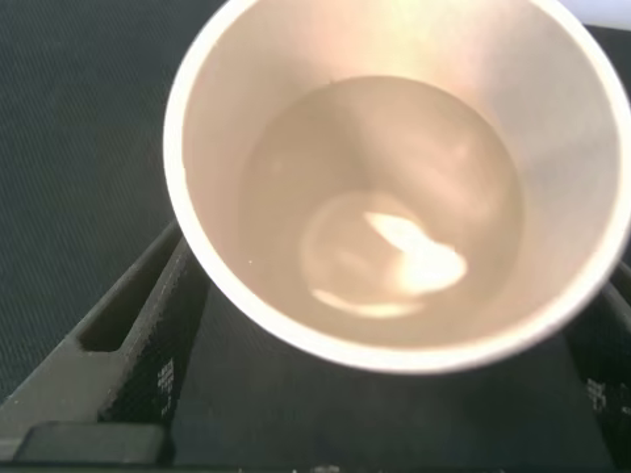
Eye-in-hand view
the beige cup at 402,172 depth estimate:
12.8 cm.
dist the beige cup at 402,172 to point 158,70:
12.7 cm.
depth to point 242,213:
11.2 cm.
